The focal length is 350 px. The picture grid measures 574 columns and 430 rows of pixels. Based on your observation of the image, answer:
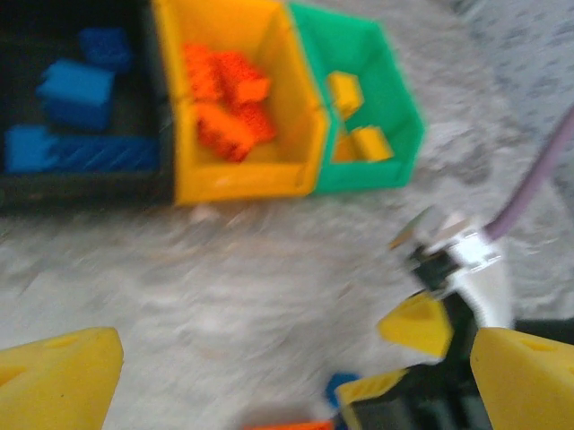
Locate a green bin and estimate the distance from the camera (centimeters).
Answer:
(399, 116), 36.7 centimeters

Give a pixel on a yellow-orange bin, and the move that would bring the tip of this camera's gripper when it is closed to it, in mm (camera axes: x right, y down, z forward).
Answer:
[242,181], offset (-40, -62, 190)

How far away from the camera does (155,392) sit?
0.237 m

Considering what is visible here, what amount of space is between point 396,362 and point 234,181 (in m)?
0.222

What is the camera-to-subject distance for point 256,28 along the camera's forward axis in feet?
1.106

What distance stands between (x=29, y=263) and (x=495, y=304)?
291mm

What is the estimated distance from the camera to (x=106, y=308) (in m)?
0.244

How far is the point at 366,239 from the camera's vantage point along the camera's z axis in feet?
1.202

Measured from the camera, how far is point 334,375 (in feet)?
0.962

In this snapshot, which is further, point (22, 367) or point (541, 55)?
point (541, 55)

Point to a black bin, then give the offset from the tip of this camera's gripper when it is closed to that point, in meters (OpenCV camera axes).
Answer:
[90, 184], offset (-0.135, -0.056, 0.139)

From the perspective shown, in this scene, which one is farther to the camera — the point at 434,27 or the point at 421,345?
the point at 434,27

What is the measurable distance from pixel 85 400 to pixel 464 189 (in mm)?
486

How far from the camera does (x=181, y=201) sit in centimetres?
26.5

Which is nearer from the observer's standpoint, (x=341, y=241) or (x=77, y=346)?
(x=77, y=346)

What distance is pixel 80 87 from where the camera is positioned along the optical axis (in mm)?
259

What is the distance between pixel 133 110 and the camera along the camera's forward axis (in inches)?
12.01

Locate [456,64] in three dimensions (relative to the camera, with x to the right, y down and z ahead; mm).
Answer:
(281, -257, 595)

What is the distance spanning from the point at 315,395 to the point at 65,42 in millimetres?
364

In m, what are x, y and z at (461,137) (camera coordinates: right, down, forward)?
(0.250, -0.115, 0.515)
